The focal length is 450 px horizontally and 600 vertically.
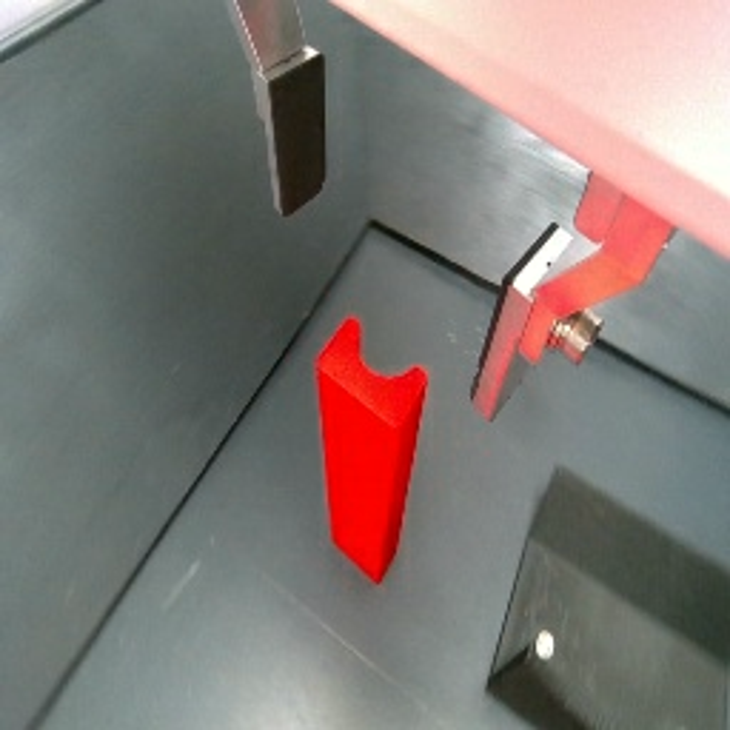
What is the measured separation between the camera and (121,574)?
0.272m

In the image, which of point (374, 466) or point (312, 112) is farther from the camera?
point (374, 466)

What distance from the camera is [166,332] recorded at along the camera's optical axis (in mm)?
295

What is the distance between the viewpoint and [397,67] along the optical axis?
40.4 cm

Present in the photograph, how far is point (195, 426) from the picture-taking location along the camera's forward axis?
0.305 m

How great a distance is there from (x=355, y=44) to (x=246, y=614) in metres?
0.375

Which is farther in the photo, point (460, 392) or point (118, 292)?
point (460, 392)

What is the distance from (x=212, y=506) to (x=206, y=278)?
0.390 feet

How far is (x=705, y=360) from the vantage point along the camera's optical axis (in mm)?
336

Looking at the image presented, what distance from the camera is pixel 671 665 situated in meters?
0.256

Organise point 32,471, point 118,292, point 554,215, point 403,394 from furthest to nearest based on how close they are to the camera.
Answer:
point 554,215 → point 118,292 → point 32,471 → point 403,394

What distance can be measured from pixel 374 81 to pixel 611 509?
1.084ft

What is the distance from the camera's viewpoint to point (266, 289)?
346 mm

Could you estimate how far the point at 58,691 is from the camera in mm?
253

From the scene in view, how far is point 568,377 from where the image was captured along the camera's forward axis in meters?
0.354

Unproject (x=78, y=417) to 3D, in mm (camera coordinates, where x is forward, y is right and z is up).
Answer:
(260, -163, -22)

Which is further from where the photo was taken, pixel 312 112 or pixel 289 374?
pixel 289 374

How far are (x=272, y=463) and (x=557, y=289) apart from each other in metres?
0.250

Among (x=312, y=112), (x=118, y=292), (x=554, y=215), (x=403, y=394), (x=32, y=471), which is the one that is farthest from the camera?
(x=554, y=215)

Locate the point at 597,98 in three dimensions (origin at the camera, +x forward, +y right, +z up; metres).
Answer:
(0.064, 0.035, 0.029)

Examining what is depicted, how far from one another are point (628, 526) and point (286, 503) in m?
0.215

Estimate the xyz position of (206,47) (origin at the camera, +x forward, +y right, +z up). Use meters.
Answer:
(0.320, -0.108, 0.174)

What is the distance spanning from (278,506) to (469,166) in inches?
10.44
